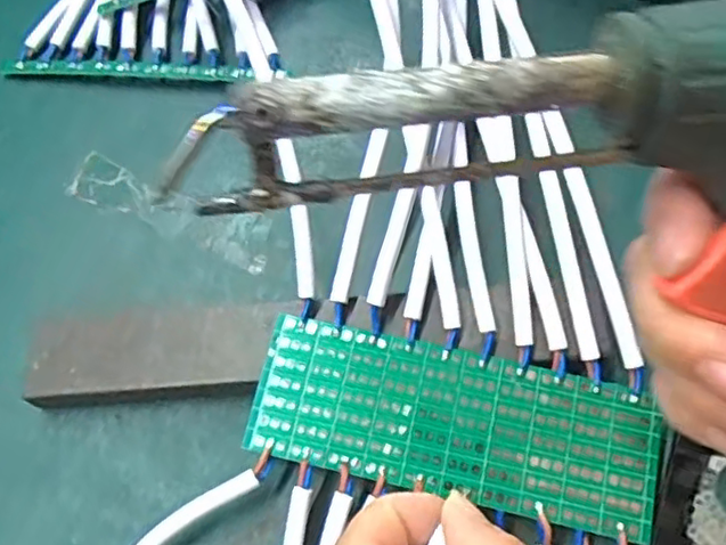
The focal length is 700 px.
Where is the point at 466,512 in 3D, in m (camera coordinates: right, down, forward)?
(0.031, 0.071, 0.209)

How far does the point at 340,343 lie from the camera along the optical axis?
9.59 inches

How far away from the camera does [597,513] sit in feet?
0.731

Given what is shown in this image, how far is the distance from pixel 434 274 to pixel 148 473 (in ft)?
0.403

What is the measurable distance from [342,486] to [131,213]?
0.464 ft

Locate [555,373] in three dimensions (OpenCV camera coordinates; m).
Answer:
(0.065, 0.034, 0.237)

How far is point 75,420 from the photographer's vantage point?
10.06 inches

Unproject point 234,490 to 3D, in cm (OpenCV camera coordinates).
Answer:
(-4.2, 7.1, 22.8)

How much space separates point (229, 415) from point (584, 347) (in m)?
0.127

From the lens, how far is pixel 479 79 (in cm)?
15.1

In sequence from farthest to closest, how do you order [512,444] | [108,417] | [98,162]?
1. [98,162]
2. [108,417]
3. [512,444]

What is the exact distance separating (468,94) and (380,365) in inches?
4.51

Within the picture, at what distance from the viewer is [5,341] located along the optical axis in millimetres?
273

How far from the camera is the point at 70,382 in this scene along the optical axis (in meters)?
0.245

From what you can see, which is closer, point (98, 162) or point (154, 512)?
point (154, 512)

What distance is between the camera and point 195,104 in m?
0.311

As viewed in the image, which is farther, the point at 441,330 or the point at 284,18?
the point at 284,18

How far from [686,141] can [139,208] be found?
0.209 m

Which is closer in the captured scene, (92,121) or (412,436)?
(412,436)

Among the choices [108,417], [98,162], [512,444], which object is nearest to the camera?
[512,444]

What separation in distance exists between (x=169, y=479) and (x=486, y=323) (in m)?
0.123

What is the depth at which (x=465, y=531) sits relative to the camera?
0.202 meters

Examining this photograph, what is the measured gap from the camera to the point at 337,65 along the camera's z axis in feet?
1.035
